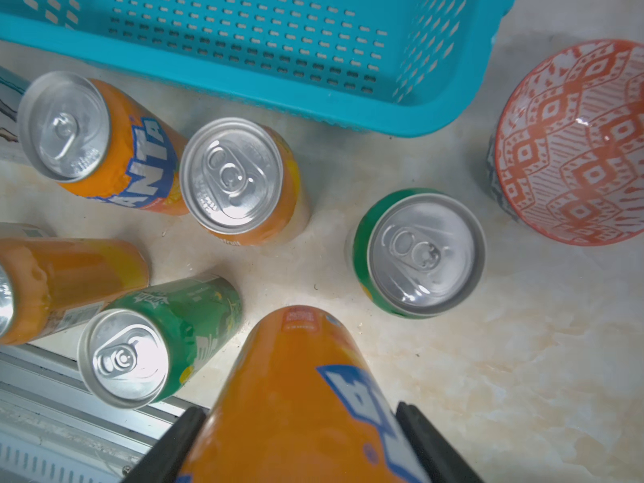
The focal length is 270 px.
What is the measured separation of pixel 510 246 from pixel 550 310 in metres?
0.06

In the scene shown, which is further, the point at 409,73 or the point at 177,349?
the point at 409,73

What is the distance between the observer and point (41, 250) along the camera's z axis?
0.17 m

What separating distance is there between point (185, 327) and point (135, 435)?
8.07 inches

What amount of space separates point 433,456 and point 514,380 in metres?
0.23

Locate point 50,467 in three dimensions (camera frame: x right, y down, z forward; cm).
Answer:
(-29.7, 22.9, 25.8)

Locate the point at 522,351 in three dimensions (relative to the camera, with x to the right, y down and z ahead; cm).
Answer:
(17.1, 8.9, 24.1)

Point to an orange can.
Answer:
(287, 377)

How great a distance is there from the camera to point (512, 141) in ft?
0.73

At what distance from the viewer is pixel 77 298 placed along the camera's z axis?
0.17m

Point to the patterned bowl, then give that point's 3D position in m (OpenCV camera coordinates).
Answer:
(593,141), at (0.198, -0.068, 0.218)

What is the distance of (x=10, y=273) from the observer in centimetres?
14.4

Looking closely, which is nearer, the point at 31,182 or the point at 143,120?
the point at 143,120

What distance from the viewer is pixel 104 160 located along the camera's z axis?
13.8cm

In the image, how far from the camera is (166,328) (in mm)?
144

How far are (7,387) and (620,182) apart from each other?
589mm

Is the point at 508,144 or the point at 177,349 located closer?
the point at 177,349

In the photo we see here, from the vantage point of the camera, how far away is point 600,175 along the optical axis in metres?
0.22

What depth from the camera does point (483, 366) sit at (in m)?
0.24
